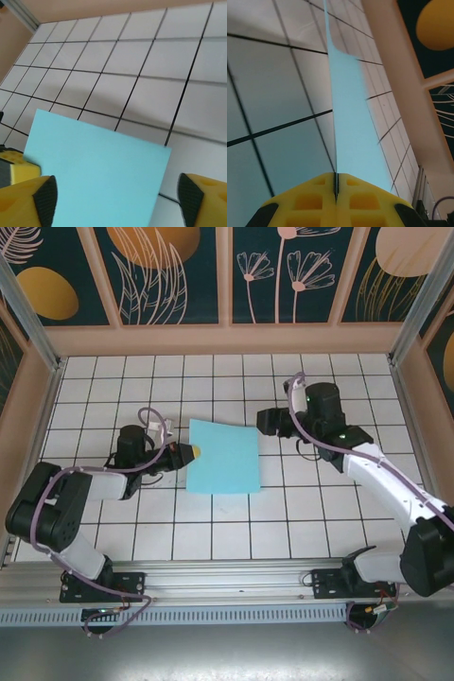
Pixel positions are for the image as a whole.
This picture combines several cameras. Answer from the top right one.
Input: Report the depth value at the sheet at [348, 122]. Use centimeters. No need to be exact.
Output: I'd estimate 33 centimeters.
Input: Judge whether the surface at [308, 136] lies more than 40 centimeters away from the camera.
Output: no
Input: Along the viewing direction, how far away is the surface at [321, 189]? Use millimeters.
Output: The surface at [321, 189] sits about 73 millimeters away.
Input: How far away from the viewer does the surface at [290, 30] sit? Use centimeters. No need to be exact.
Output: Roughly 26 centimeters.
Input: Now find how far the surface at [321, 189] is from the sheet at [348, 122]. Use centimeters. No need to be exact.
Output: 26 centimeters or so.
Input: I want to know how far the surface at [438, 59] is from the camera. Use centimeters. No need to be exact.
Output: 67 centimeters or so.
